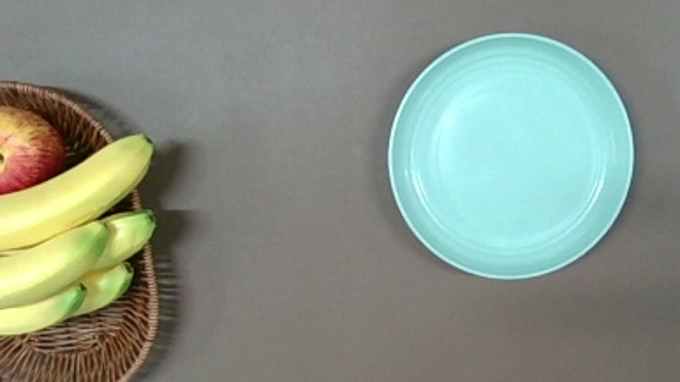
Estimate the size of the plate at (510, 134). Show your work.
Actual span ≈ 19.9 cm
Edges: (510, 34), (510, 279)
Span in the image = 279 − 34 = 245 px
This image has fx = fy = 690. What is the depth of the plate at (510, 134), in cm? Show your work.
Distance from the camera = focal length × actual span ÷ span in the image = 690 × 19.9 ÷ 245 = 56.0 cm
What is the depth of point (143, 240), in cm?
54.8
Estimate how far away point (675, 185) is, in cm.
58.0
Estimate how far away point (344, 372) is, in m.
0.62
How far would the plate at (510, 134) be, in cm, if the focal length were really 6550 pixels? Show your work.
Distance from the camera = focal length × actual span ÷ span in the image = 6550 × 19.9 ÷ 245 = 532.0 cm
